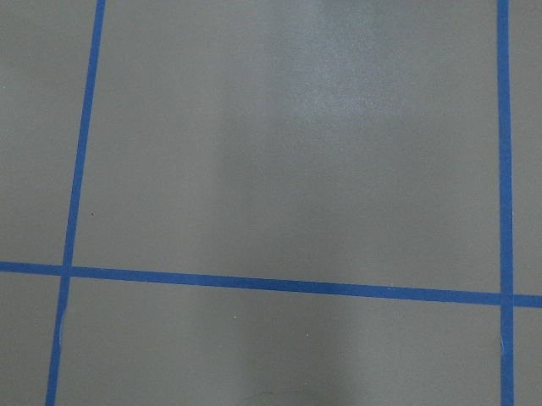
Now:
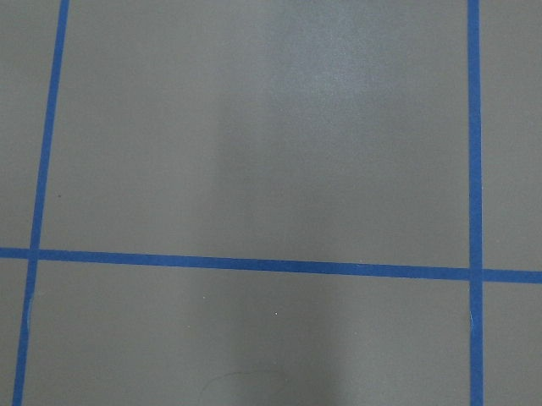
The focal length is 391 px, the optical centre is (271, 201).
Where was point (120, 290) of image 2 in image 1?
[151, 308]
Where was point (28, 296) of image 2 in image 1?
[60, 312]
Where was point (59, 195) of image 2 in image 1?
[92, 213]
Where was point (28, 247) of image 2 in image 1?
[61, 264]
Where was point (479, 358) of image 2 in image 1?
[510, 383]
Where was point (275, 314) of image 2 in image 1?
[306, 335]
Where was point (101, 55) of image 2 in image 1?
[134, 76]
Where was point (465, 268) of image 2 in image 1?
[496, 293]
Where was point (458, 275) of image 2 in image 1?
[489, 300]
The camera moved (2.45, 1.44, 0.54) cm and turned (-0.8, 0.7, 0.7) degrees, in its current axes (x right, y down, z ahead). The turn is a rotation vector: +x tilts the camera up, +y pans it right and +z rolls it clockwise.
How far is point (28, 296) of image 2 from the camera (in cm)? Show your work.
Same point in image 1: (60, 312)
Lens distortion: small
With the camera's turn undone = (60, 312) rotated by (0.8, -0.7, -0.7) degrees = (56, 309)
Parallax in x = 56 − 28 = 28 px
Pixels from centre = 56 − 271 = -215 px
Depth = (focal length × move right − pixels from centre × move ahead) ÷ parallax = (391 × 2.45 − (-215) × 0.54) ÷ 28 = (957.95 − (-116.1)) ÷ 28 = 1074.05 ÷ 28 = 38.4 cm
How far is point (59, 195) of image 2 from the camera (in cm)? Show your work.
Same point in image 1: (92, 213)
Lens distortion: small
With the camera's turn undone = (92, 213) rotated by (0.8, -0.7, -0.7) degrees = (86, 210)
Parallax in x = 86 − 59 = 27 px
Pixels from centre = 86 − 271 = -185 px
Depth = (focal length × move right − pixels from centre × move ahead) ÷ parallax = (391 × 2.45 − (-185) × 0.54) ÷ 27 = (957.95 − (-99.9)) ÷ 27 = 1057.85 ÷ 27 = 39.2 cm
